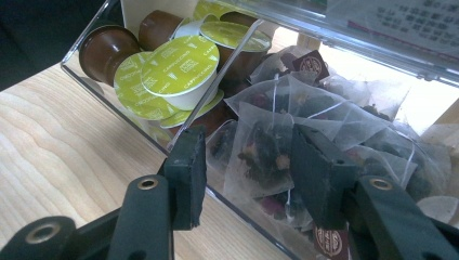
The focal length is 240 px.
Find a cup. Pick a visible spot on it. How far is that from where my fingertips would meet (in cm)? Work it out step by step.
Where the fingertips would meet: at (247, 147), depth ≈ 11.2 cm
Cup: at (108, 44), depth ≈ 18.5 cm
Forward = object depth - fingertip depth = 18.5 - 11.2 = 7.3 cm
Right of the fingertips ≈ -10.4 cm
Down from the fingertips ≈ -7.6 cm
Distance = √(forward² + right² + down²) = √(7.3² + (-10.4)² + (-7.6)²) = 14.8 cm
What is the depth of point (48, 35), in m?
0.872
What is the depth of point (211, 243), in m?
0.170
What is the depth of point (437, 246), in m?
0.047
